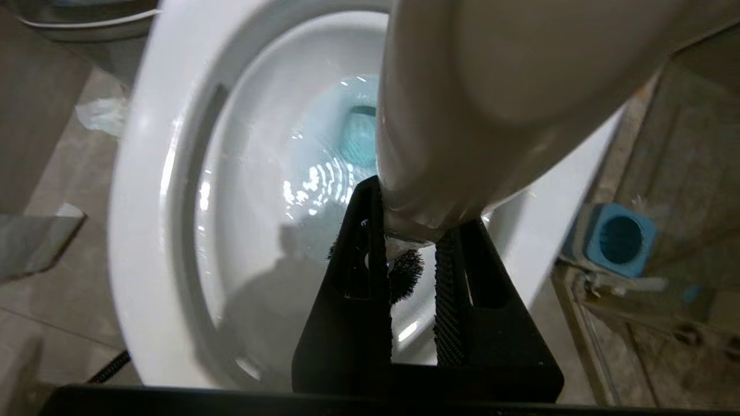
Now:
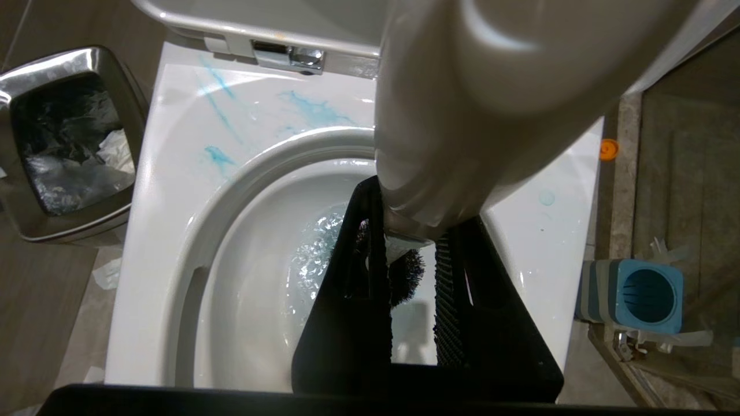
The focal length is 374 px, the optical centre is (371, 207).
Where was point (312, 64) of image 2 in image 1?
out of view
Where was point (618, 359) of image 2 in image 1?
[572, 298]
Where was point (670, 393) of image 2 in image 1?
[607, 335]
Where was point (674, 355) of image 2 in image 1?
[626, 298]
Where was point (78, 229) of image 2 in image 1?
[85, 26]
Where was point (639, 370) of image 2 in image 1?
[587, 311]
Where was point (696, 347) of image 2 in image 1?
[647, 291]
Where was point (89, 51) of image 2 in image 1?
out of view
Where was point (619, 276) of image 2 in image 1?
[600, 218]
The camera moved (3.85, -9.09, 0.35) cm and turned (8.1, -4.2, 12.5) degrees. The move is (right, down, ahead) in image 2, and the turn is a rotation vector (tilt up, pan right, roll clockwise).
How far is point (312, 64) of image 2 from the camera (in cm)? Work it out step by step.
Match in image 1: out of view, so can't triangulate
Depth ≈ 31.6 cm
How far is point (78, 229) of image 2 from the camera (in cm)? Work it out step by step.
Match in image 1: (85, 26)
Lens distortion: small
With the camera's turn undone = (85, 26) rotated by (-8.1, 4.2, -12.5) degrees = (114, 150)
Disparity in y = 150 - 229 = -79 px
Pixels from centre = 150 - 207 = -57 px
Depth = (focal length · move down - pixels from centre · move ahead) / disparity = (374 · (-9.09) - (-57) · 0.35) / (-79) = (-3399.66 - (-19.95)) / (-79) = -3379.71 / (-79) = 42.8 cm
